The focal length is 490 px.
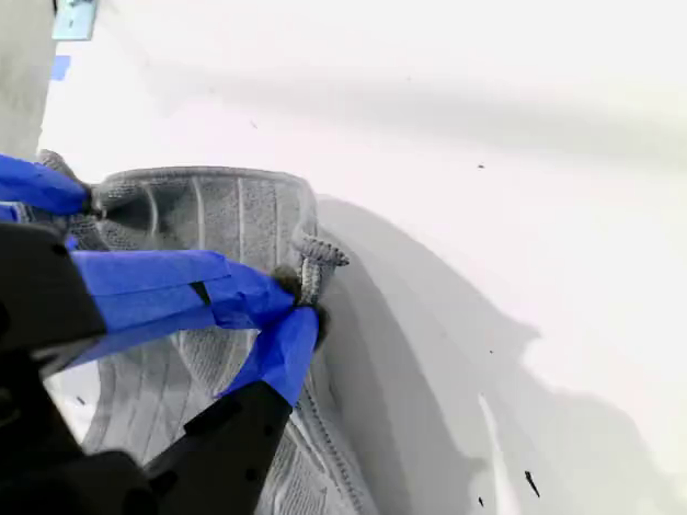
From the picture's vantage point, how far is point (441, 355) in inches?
7.85

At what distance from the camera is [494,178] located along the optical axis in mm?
198

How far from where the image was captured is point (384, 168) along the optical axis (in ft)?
0.717

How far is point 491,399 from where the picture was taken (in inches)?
7.46

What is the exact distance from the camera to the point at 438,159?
0.208 m

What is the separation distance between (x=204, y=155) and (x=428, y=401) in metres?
0.169

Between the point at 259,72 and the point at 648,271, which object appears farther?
the point at 259,72

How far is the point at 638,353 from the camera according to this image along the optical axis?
0.171 metres

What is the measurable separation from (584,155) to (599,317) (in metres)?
0.060

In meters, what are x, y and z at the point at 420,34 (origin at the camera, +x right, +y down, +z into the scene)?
(0.034, -0.098, 0.217)

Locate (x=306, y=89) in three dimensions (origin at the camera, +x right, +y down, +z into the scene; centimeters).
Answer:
(-1.8, -8.1, 24.0)

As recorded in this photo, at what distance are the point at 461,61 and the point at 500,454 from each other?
6.20 inches

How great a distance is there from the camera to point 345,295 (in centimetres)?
22.0

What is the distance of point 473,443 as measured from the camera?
19.1cm

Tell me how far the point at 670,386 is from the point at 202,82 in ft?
0.836

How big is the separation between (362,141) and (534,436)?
14.0 centimetres

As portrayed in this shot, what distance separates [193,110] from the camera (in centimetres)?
27.1

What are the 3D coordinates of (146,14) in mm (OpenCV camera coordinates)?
(-117, -144, 297)

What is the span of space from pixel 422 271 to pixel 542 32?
0.345 ft

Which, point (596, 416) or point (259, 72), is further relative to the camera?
point (259, 72)

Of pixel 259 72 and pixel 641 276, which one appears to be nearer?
pixel 641 276
